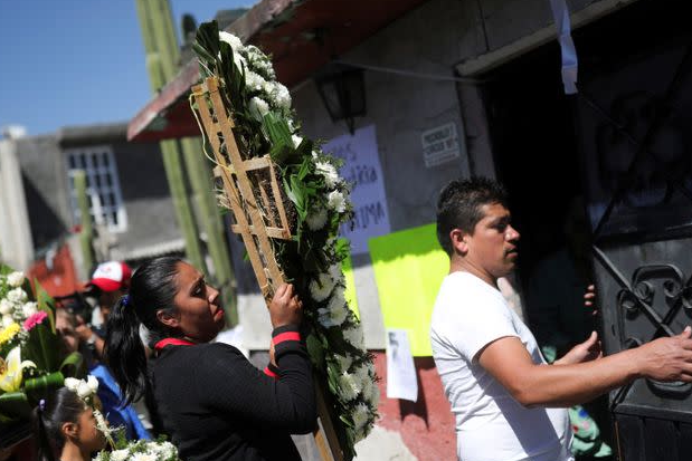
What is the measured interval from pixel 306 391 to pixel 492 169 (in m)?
2.02

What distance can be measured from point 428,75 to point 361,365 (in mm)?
2004

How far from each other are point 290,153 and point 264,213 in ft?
0.65

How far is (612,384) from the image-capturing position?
2154 millimetres

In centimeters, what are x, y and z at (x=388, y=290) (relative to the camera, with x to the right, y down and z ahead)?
(26, 37, 468)

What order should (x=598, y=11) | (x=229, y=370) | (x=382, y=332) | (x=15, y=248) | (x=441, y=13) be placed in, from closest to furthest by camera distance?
1. (x=229, y=370)
2. (x=598, y=11)
3. (x=441, y=13)
4. (x=382, y=332)
5. (x=15, y=248)

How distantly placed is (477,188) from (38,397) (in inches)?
84.4

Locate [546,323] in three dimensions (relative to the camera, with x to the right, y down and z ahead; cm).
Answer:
(108, 50, 415)

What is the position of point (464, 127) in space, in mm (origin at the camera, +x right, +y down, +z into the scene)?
(602, -523, 3941)

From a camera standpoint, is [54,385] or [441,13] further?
[441,13]

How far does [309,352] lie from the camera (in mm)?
2399

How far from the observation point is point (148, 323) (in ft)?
8.27

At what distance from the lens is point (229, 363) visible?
229 centimetres

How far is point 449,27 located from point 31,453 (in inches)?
116

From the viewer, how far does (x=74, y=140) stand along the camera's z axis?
2587 centimetres

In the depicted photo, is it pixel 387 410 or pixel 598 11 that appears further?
pixel 387 410

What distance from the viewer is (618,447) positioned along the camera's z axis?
339cm

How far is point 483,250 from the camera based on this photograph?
104 inches

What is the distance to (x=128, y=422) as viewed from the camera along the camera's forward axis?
3.79 metres

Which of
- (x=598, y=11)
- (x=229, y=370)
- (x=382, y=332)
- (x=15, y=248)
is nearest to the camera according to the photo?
(x=229, y=370)

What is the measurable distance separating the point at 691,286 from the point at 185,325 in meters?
1.90

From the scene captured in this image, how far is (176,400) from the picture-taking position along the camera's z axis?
2.37 metres

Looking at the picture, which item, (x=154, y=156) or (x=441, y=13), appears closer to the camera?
(x=441, y=13)
